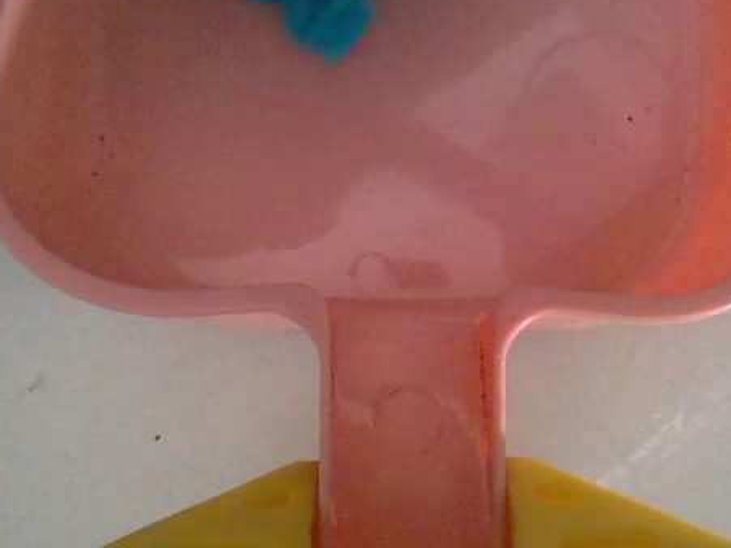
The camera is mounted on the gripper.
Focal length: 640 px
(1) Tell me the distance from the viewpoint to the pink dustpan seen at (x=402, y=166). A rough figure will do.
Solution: Roughly 5 in.
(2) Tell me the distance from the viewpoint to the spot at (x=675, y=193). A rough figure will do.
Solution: Roughly 5 in.
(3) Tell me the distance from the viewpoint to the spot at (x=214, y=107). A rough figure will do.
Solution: Roughly 6 in.
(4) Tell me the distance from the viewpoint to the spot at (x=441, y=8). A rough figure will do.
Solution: Roughly 5 in.
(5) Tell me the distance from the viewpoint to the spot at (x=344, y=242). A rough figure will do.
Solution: Roughly 5 in.
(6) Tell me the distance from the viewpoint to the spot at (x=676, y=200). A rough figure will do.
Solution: Roughly 5 in.
